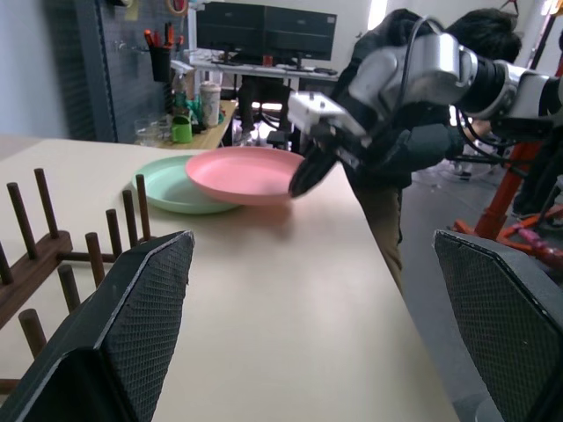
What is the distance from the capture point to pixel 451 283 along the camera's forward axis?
0.094 meters

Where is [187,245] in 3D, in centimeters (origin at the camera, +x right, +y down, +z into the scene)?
(-2.7, 1.0, 10.0)

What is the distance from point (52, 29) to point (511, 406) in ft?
4.279

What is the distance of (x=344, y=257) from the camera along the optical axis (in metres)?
0.401

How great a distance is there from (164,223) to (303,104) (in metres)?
0.221

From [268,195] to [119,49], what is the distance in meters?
0.911

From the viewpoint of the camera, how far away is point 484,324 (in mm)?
77

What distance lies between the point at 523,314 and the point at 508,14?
1.017 meters

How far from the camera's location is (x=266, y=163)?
0.574 metres

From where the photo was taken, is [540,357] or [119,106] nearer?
[540,357]

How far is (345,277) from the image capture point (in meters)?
0.368

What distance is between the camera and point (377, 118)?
0.392m

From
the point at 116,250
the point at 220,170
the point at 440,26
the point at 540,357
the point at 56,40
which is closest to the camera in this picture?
the point at 540,357

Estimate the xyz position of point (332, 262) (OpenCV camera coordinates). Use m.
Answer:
(0.055, 0.056, 0.388)

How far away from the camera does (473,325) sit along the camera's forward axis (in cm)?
8.2

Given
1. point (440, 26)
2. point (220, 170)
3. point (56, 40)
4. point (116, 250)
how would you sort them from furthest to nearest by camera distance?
point (56, 40) > point (220, 170) > point (440, 26) > point (116, 250)

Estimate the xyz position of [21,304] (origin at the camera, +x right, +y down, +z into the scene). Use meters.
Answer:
(-0.219, 0.077, 0.286)

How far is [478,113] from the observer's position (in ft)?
1.370

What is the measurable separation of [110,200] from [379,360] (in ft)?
1.283

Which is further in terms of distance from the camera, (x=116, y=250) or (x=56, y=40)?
(x=56, y=40)

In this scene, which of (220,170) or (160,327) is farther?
(220,170)

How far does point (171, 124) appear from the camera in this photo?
1181 mm

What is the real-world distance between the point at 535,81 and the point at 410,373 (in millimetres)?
344
